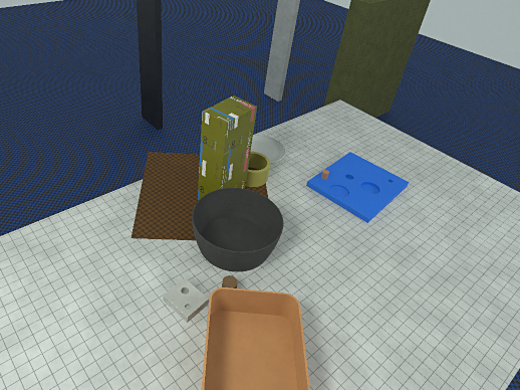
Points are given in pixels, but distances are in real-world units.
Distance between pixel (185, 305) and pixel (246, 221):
0.27 m
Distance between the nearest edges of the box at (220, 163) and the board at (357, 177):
0.17 m
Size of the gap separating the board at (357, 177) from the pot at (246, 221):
0.20 m
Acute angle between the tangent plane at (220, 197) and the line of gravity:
8°
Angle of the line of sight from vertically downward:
50°
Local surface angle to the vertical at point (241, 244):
90°
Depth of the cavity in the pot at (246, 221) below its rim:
0.08 m
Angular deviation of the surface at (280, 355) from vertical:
90°
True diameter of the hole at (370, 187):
0.05 m
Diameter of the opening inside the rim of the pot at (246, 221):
0.19 m
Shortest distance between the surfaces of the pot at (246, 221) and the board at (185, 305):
0.07 m
